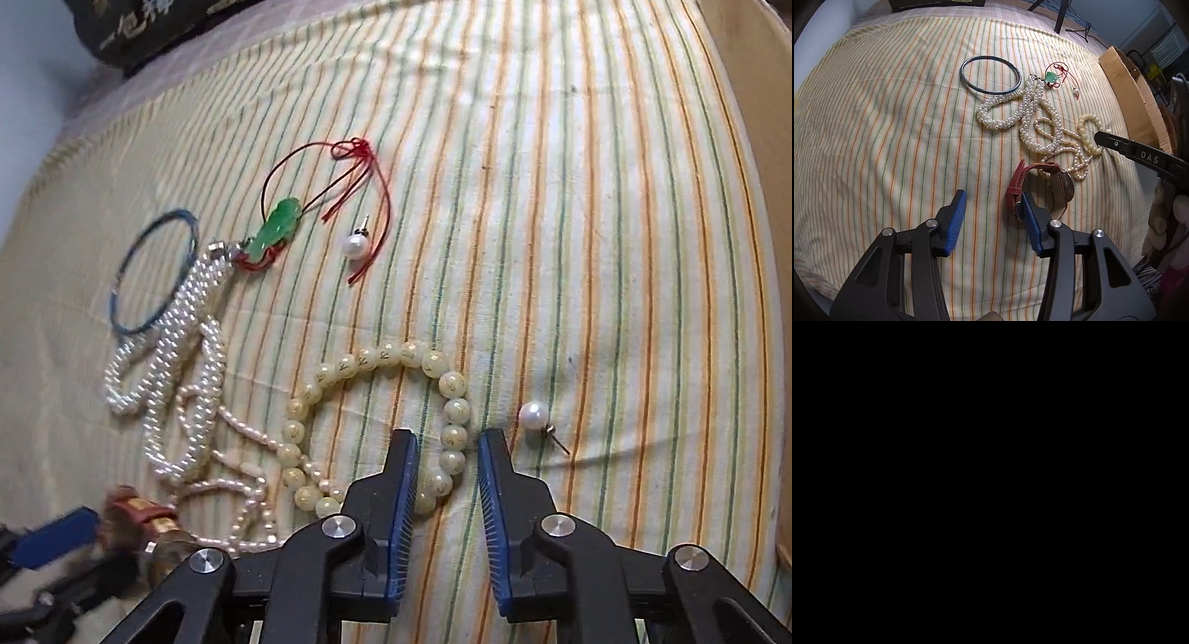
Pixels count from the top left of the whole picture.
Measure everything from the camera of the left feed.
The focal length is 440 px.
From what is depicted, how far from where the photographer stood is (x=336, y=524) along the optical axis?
7.8 cm

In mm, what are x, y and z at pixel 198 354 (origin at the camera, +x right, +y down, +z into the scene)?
(-83, 13, 169)

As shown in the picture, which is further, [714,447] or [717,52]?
[717,52]

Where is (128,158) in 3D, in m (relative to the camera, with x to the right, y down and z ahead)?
(-0.198, -0.118, 0.261)

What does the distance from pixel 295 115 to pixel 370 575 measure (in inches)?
7.81

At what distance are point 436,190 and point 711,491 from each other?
0.13 metres

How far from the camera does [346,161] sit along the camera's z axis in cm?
17.0

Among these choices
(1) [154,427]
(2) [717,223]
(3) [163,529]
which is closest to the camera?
(2) [717,223]

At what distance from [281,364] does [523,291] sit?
85 millimetres

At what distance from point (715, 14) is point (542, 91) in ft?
0.27

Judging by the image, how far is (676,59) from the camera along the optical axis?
0.13 m

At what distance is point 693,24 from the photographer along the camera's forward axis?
0.13 m

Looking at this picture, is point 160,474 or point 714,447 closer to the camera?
point 714,447

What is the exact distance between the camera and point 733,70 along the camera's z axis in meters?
0.10

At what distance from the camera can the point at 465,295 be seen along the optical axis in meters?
0.13

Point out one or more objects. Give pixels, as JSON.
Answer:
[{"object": "cream bead bracelet", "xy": [451, 420]}]

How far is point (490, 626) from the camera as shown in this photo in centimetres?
9.9

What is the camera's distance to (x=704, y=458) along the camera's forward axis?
9.1 cm
